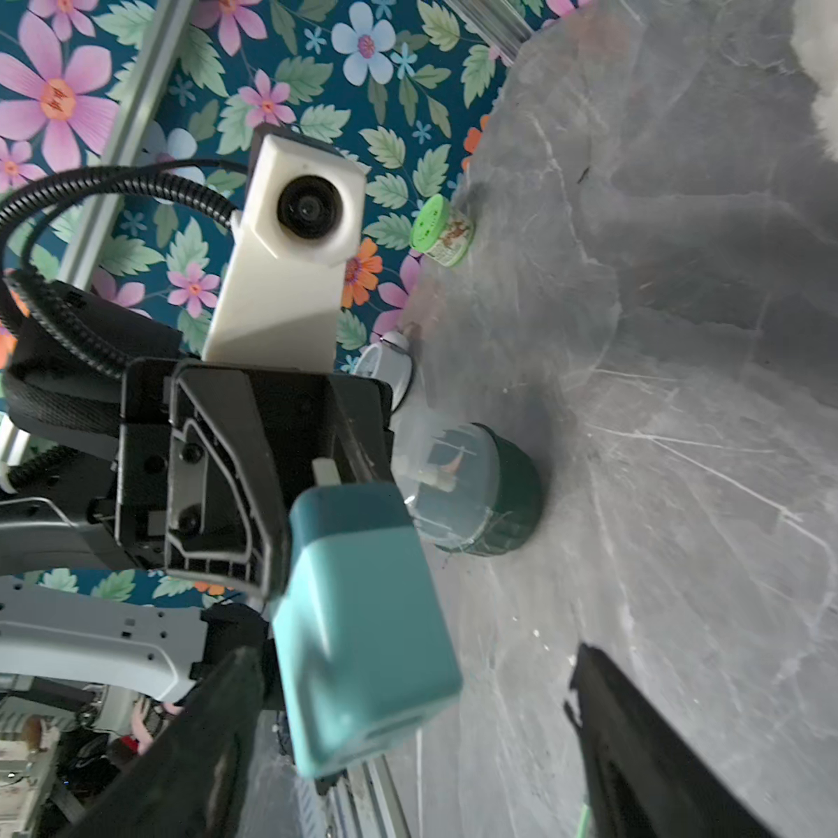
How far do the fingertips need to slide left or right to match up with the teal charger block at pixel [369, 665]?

Left: 0.3 inches.

